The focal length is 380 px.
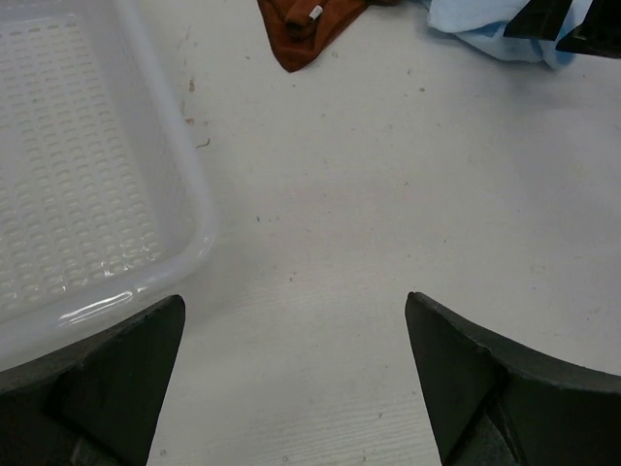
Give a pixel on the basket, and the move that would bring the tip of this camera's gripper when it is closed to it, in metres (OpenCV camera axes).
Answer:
(87, 195), offset (-0.188, -0.059, 0.173)

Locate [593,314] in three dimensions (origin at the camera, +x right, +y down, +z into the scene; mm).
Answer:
(291, 82, 394)

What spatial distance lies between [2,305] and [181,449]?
17.6 centimetres

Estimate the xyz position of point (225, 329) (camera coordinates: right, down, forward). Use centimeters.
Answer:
(-7.6, 7.8, 31.6)

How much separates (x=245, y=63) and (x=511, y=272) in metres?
0.353

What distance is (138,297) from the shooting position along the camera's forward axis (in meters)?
0.216

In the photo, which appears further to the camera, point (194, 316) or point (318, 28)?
point (318, 28)

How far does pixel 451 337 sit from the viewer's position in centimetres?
10.2

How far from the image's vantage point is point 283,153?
37.5cm

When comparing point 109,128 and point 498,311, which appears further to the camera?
point 498,311

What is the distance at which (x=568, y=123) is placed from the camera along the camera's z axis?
1.535 feet

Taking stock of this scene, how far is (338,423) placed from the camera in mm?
311

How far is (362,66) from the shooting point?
1.403ft

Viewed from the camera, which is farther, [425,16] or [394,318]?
[425,16]

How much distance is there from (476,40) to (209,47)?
0.316 m

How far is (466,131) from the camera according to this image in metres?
0.430

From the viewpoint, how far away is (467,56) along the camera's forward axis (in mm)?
466

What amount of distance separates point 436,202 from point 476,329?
0.308 metres
